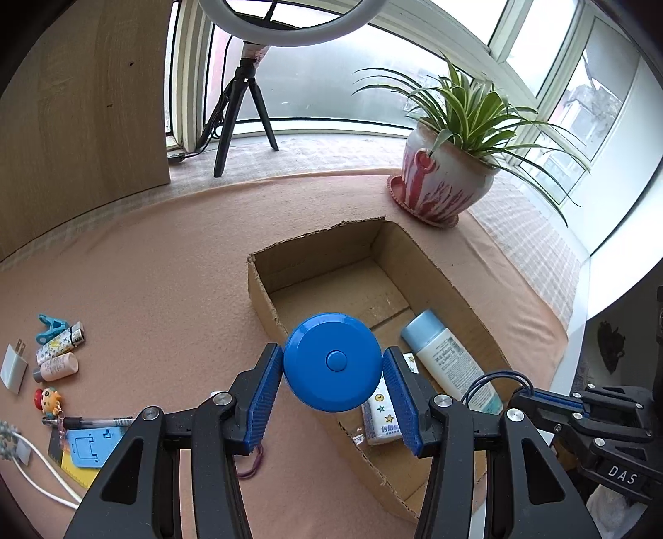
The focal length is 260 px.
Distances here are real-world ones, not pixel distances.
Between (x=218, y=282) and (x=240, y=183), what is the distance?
0.171 m

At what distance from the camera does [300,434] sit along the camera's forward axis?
0.183m

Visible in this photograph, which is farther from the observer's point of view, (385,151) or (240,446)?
(385,151)

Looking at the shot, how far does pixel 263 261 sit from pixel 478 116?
32.5 centimetres

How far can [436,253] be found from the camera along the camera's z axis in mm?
364

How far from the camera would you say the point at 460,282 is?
342 mm

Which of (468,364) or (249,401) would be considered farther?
(468,364)

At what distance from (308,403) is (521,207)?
0.941m

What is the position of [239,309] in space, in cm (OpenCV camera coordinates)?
(-9.1, 2.5, 23.4)

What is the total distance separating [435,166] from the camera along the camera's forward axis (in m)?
0.312

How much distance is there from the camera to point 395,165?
0.522 meters

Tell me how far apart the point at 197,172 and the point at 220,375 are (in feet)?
1.062

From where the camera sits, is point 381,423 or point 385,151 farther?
point 385,151

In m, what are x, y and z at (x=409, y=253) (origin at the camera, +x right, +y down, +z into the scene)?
(0.082, -0.032, 0.268)

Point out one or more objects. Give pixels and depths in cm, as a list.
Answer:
- round blue plastic disc (332, 362): 11.2 cm

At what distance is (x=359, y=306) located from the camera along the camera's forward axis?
0.265 meters

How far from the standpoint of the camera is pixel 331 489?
0.159 meters

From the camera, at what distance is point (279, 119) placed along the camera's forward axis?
0.477 metres
